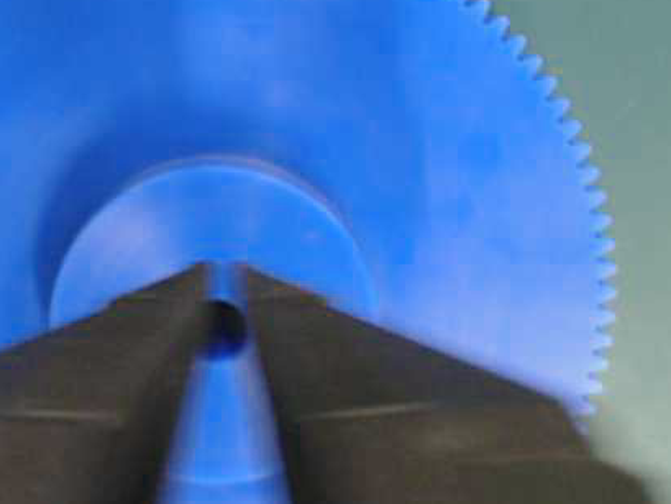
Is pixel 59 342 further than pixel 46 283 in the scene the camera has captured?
No

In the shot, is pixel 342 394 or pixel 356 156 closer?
pixel 342 394

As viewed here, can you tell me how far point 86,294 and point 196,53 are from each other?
4.8 cm

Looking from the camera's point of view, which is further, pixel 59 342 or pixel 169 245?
pixel 169 245

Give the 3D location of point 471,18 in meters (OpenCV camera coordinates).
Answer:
(0.025, -0.042, 0.191)

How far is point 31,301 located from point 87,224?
2.2 cm

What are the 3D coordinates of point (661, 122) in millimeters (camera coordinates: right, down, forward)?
(65, -26, 212)

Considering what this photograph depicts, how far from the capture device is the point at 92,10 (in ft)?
0.605

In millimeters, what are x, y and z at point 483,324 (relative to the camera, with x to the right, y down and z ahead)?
(28, 14, 204)

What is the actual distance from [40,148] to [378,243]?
0.215 feet

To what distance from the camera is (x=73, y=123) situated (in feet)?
0.618

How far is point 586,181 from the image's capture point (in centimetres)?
20.0

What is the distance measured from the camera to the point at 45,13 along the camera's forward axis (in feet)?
0.603

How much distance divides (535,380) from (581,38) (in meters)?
0.067

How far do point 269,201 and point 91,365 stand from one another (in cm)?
7.5

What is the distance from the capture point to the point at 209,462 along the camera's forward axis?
0.196m

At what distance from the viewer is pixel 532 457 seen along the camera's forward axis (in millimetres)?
92

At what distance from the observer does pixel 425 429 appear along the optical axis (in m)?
0.095

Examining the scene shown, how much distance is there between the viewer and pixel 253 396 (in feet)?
0.636

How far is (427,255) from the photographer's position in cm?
20.0

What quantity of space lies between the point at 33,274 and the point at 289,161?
2.08 inches
